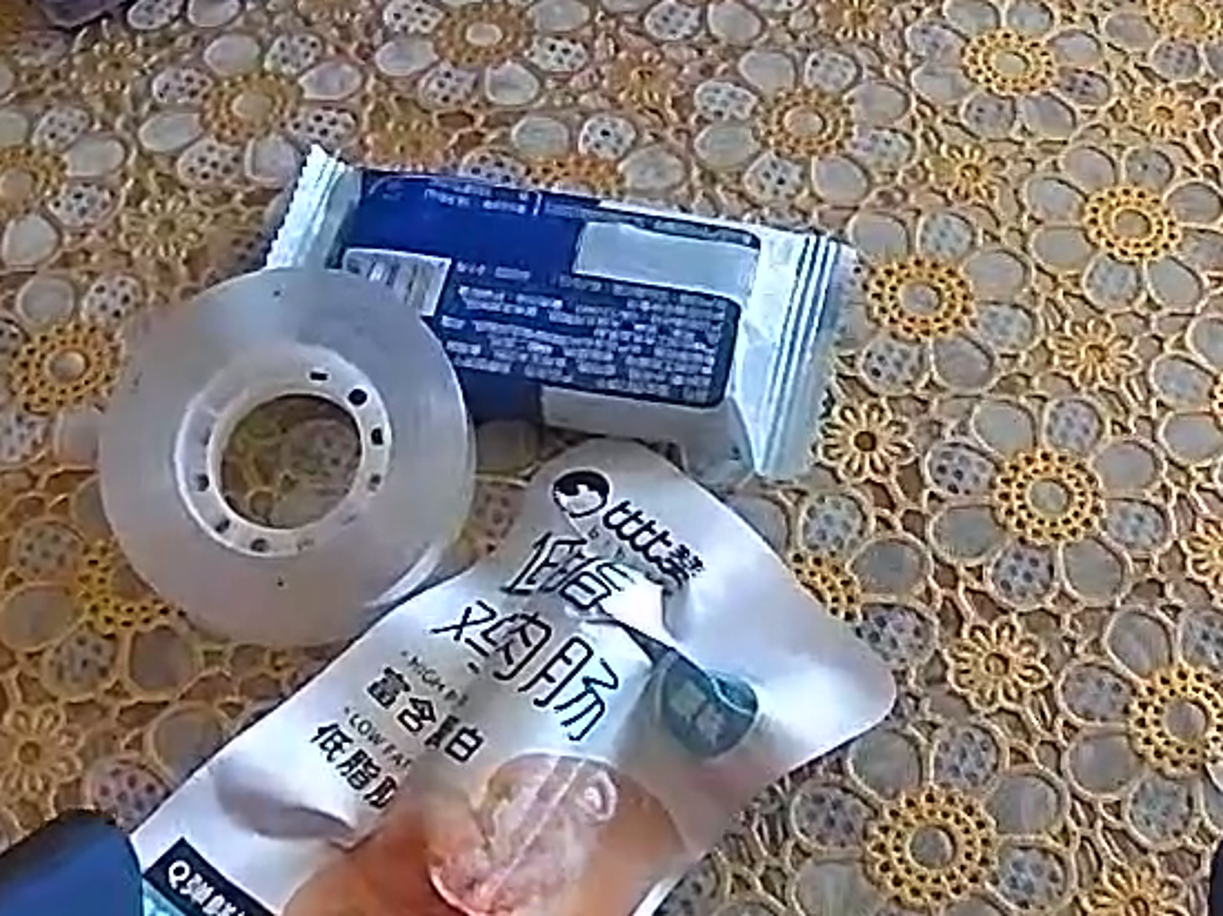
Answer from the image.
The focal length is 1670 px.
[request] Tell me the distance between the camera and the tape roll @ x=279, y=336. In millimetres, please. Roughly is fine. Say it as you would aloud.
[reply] two hundred sixty-two millimetres
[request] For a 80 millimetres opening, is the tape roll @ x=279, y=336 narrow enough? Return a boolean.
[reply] true
